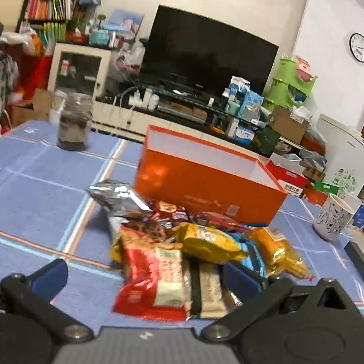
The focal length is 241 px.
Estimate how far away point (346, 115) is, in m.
1.76
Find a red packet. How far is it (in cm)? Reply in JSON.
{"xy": [157, 279], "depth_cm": 24.7}
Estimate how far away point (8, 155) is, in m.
0.45
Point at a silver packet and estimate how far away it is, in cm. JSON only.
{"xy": [119, 195], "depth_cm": 32.0}
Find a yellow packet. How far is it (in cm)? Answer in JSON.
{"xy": [208, 242], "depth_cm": 27.0}
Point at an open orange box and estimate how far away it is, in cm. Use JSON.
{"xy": [205, 179], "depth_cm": 40.0}
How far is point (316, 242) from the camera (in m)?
0.50
